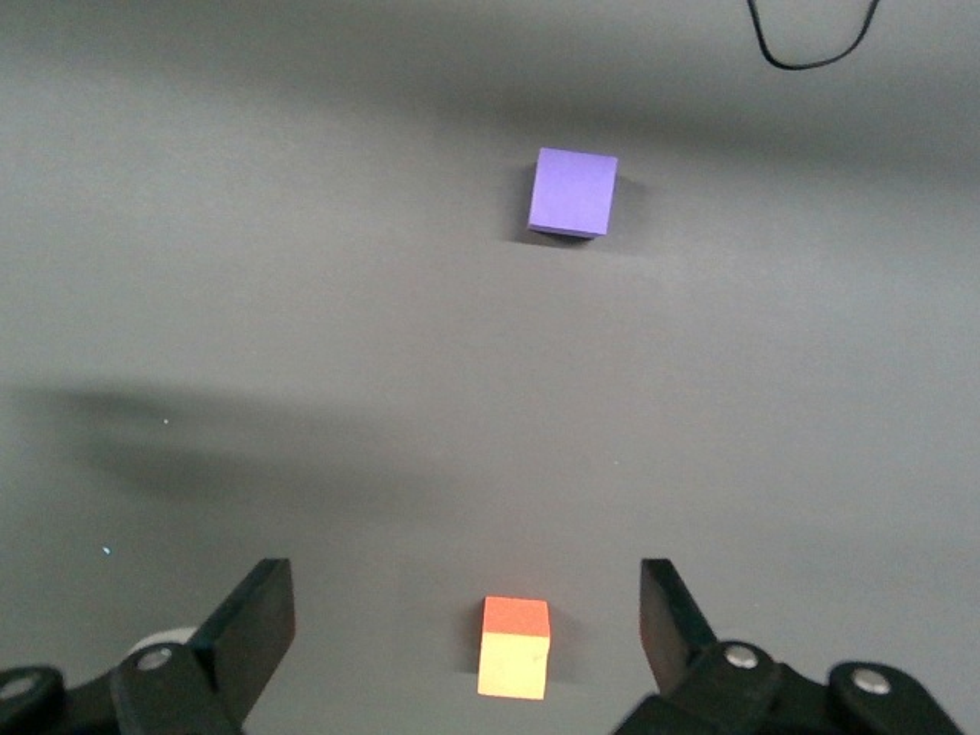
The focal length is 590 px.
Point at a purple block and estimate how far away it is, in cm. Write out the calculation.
Position in the image: (576, 192)
Opposite edges: (567, 235), (578, 152)
Apparent size = √((578 - 567)² + (235 - 152)²) = 84 px
Actual size ≈ 6.5 cm
Depth = focal length × actual size / apparent size = 590 × 6.5 / 84 = 45.7 cm
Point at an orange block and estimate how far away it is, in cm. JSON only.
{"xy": [515, 646], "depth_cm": 52.2}
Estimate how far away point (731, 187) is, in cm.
51.9
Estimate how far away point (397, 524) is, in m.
0.571
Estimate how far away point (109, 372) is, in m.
0.555
